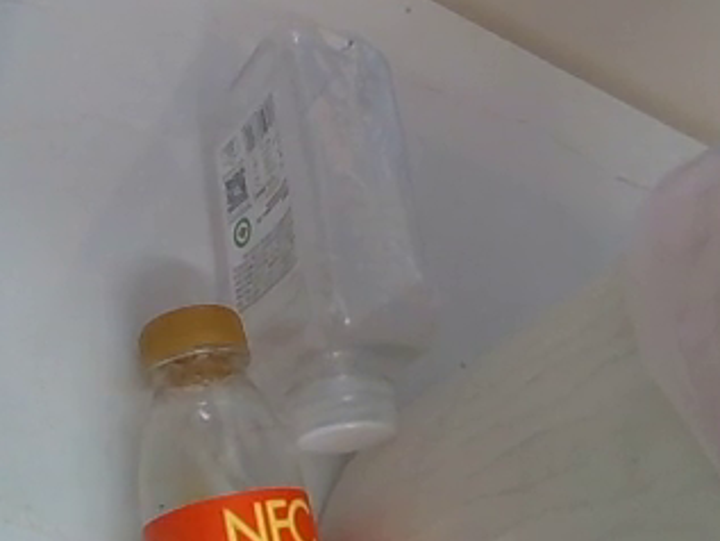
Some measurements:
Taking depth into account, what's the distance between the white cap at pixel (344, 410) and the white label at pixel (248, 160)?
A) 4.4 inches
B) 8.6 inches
A) 4.4 inches
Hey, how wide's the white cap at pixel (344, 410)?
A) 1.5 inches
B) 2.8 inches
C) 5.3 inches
A) 1.5 inches
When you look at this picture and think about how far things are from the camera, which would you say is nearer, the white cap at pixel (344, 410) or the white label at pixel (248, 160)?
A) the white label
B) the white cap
B) the white cap
